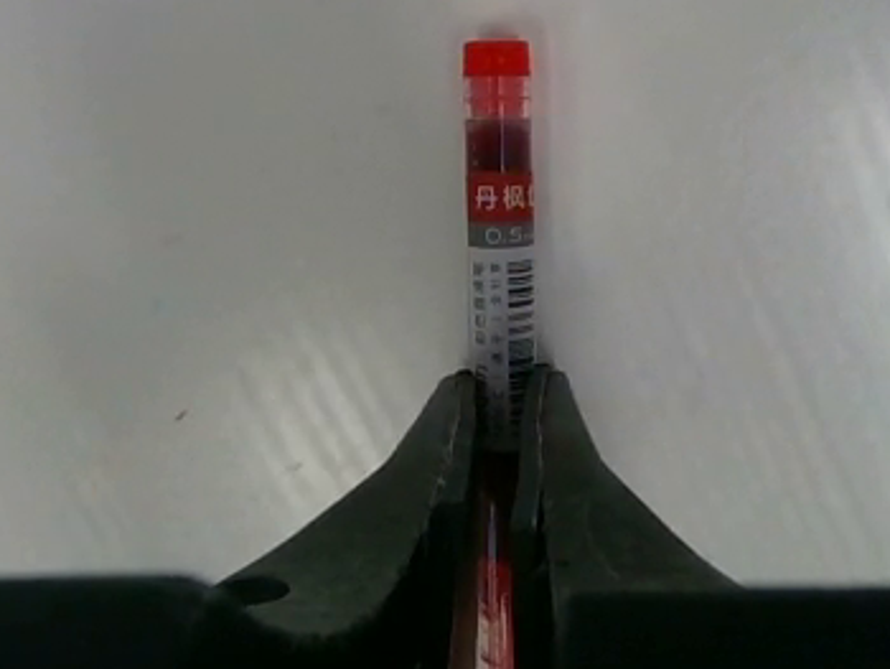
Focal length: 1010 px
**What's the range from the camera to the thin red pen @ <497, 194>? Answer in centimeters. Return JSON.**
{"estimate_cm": 14.1}

